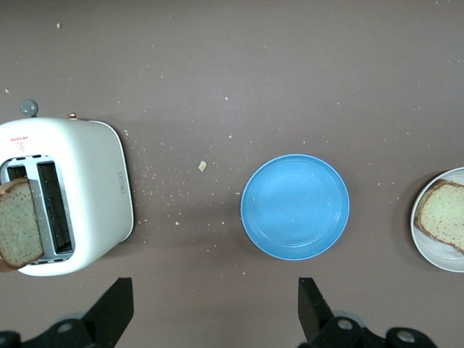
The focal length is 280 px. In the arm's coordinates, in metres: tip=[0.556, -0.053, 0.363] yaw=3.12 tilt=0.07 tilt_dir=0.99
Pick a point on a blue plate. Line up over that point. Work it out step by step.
Blue plate: at (295, 199)
Where the gripper would land: (236, 180)
Error right in the picture ≈ 0.110 m
Error up in the picture ≈ -0.037 m
Picture right, in the arm's axes = (cos(yaw), sin(yaw)) = (cos(3.12), sin(3.12)) = (-1.000, 0.022)
Picture up, in the arm's axes = (-sin(yaw), cos(yaw)) = (-0.022, -1.000)
Move = error right × picture right + error up × picture up = 0.110 × (-1.000, 0.022) + (-0.037) × (-0.022, -1.000) = (-0.109, 0.039) m
New position = tip + move = (0.556, -0.053) + (-0.109, 0.039) = (0.447, -0.014) m
Length of the move = √((-0.109)² + 0.039²) = 0.116 m
Lined up to begin with (within 0.02 m)? 0.116 ≥ 0.02, so no
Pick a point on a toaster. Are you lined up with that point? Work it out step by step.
Toaster: at (71, 159)
Where the gripper would land: (236, 180)
Error right in the picture ≈ -0.216 m
Error up in the picture ≈ 0.057 m
Picture right, in the arm's axes = (cos(yaw), sin(yaw)) = (cos(3.12), sin(3.12)) = (-1.000, 0.022)
Picture up, in the arm's axes = (-sin(yaw), cos(yaw)) = (-0.022, -1.000)
Move = error right × picture right + error up × picture up = -0.216 × (-1.000, 0.022) + 0.057 × (-0.022, -1.000) = (0.215, -0.062) m
New position = tip + move = (0.556, -0.053) + (0.215, -0.062) = (0.771, -0.115) m
Length of the move = √(0.215² + (-0.062)²) = 0.224 m
Lined up (within 0.02 m)? 0.224 ≥ 0.02, so no
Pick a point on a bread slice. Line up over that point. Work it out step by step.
Bread slice: at (22, 248)
Where the gripper would land: (236, 180)
Error right in the picture ≈ -0.270 m
Error up in the picture ≈ -0.052 m
Picture right, in the arm's axes = (cos(yaw), sin(yaw)) = (cos(3.12), sin(3.12)) = (-1.000, 0.022)
Picture up, in the arm's axes = (-sin(yaw), cos(yaw)) = (-0.022, -1.000)
Move = error right × picture right + error up × picture up = -0.270 × (-1.000, 0.022) + (-0.052) × (-0.022, -1.000) = (0.271, 0.046) m
New position = tip + move = (0.556, -0.053) + (0.271, 0.046) = (0.827, -0.007) m
Length of the move = √(0.271² + 0.046²) = 0.275 m
Lined up to begin with (within 0.02 m)? 0.275 ≥ 0.02, so no
